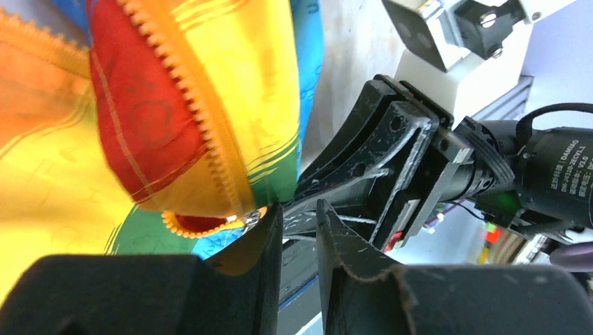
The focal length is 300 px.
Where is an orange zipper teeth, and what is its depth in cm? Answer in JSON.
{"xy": [21, 35], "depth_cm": 10.9}
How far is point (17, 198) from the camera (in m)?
0.129
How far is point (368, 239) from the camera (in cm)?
20.5
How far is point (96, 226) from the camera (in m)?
0.154
